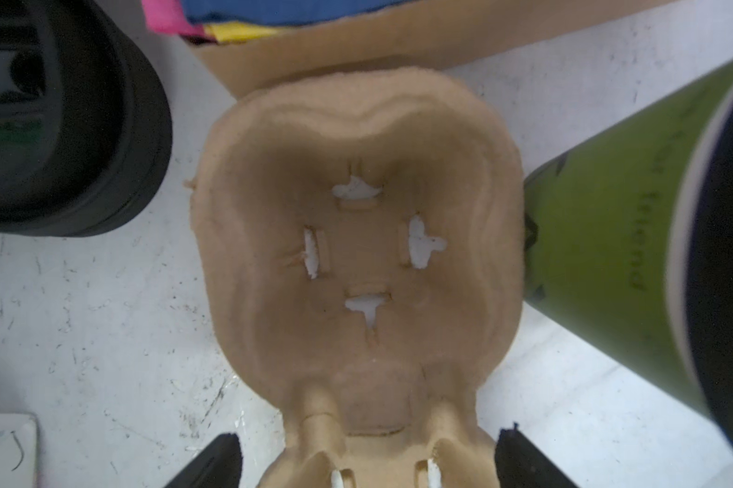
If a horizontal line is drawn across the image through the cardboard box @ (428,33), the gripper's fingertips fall below it.
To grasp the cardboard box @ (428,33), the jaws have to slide right.
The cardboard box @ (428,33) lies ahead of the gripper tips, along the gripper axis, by 2.5 in.
